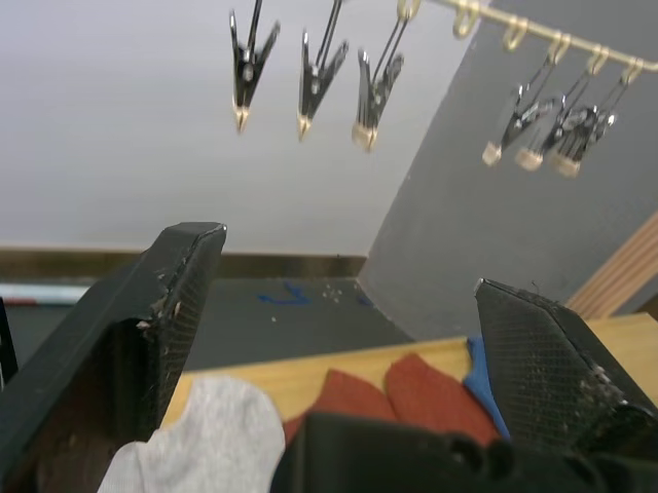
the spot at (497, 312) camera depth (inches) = 4
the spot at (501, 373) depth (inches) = 4
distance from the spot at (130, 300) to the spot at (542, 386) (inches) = 3
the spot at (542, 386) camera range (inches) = 3
